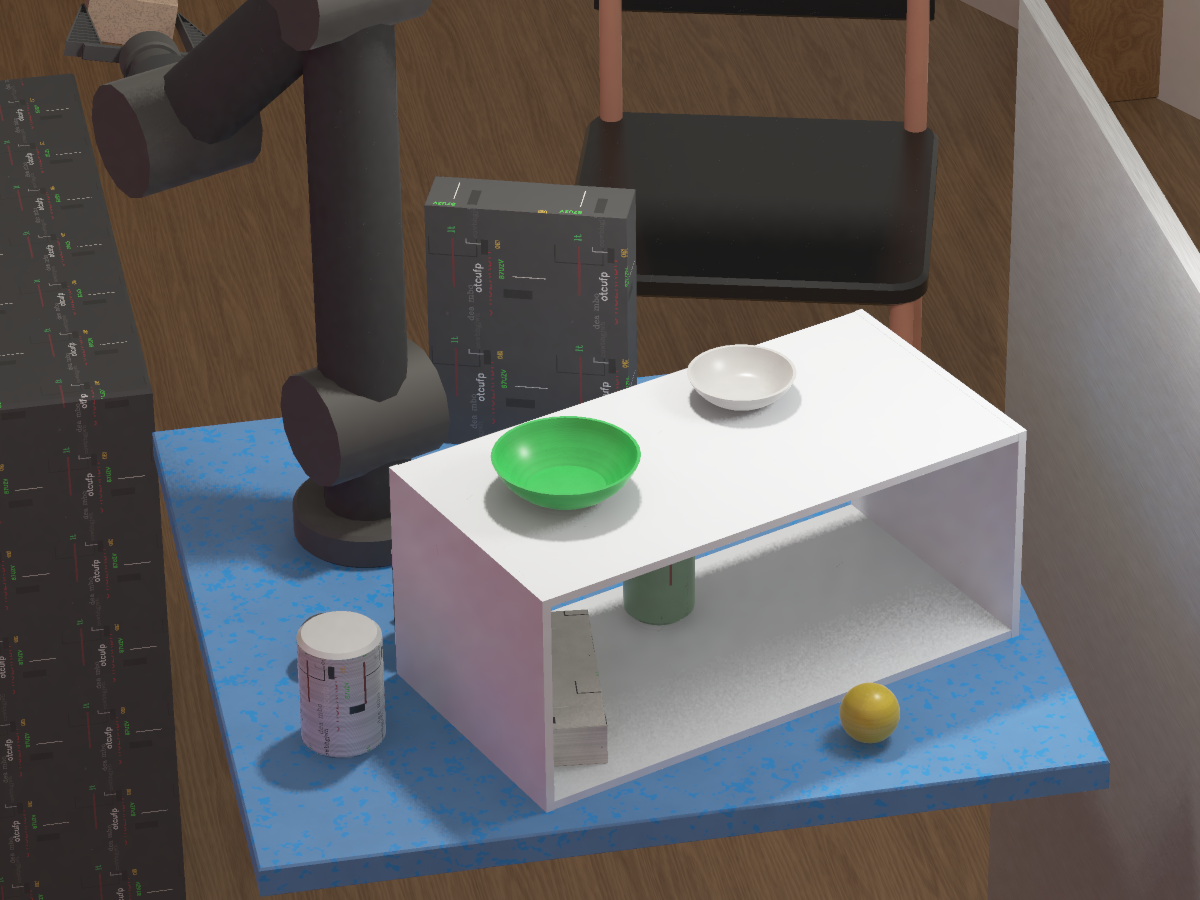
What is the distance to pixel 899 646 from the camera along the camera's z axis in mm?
4587

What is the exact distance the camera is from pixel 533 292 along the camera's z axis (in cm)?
480.2

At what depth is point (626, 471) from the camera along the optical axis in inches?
173.80

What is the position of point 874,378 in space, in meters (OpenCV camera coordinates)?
(0.245, -0.064, 4.580)

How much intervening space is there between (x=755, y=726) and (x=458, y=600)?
288mm

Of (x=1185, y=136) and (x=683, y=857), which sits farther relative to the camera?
(x=1185, y=136)

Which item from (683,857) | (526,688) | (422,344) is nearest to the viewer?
(526,688)

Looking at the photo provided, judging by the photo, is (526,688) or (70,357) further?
(70,357)

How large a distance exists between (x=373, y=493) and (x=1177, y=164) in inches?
109.85

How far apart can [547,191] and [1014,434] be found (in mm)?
554

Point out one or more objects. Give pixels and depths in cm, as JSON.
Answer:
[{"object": "bowl", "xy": [565, 461], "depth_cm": 445.4}]

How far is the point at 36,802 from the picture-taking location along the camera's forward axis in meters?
5.540

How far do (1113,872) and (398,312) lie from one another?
2.946ft

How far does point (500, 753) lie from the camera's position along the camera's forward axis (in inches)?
174.63

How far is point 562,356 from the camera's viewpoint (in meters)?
4.833

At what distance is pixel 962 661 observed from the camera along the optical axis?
4.580 metres

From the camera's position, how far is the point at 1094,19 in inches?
289.16

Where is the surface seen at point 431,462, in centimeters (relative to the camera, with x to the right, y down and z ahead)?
(-14.7, 1.1, 446.7)
